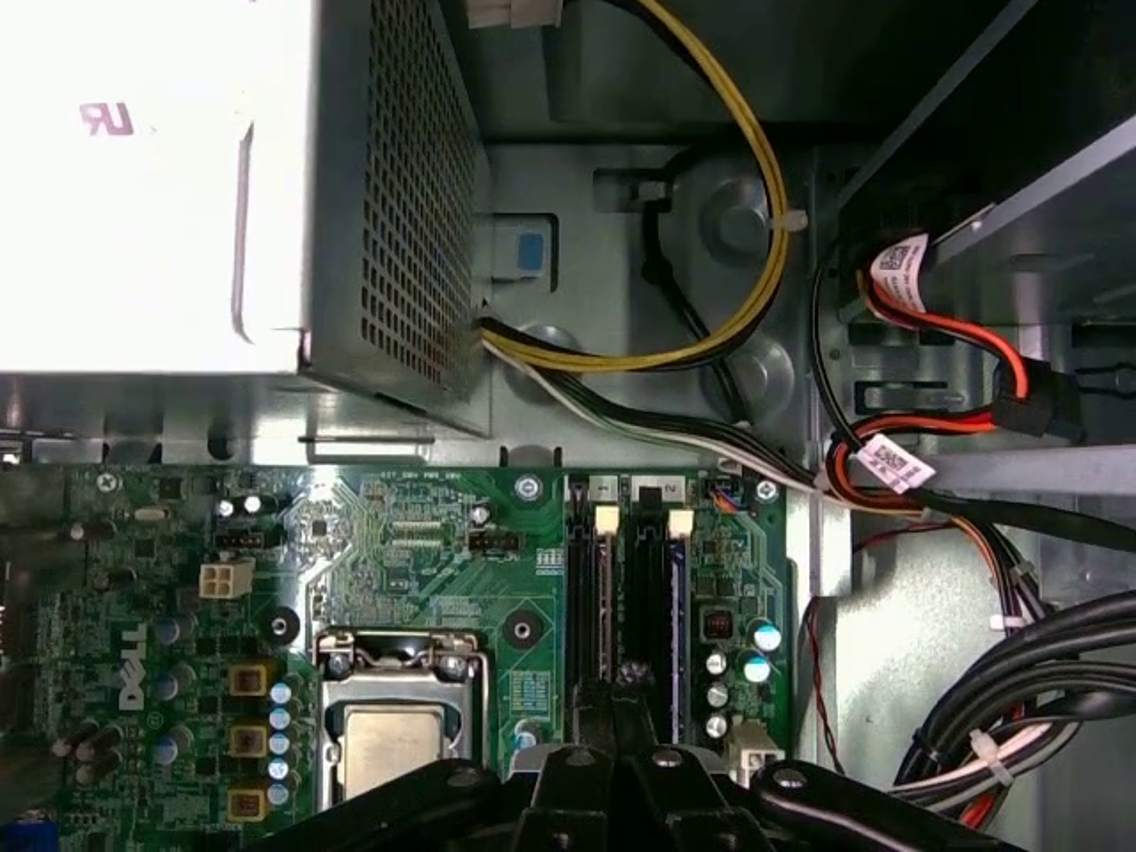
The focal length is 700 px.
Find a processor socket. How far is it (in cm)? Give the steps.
Pixel: (403, 693)
Edges: (320, 719), (486, 714)
Span in the image = √((486 − 320)² + (719 − 714)²) = 166 px
Actual span ≈ 5.0 cm
Distance from the camera = focal length × actual span ÷ span in the image = 700 × 5.0 ÷ 166 = 21.1 cm
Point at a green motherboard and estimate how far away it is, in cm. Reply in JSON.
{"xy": [235, 593], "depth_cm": 20.8}
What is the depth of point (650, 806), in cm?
9.4
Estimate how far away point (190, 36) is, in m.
0.079
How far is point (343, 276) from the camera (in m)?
0.090
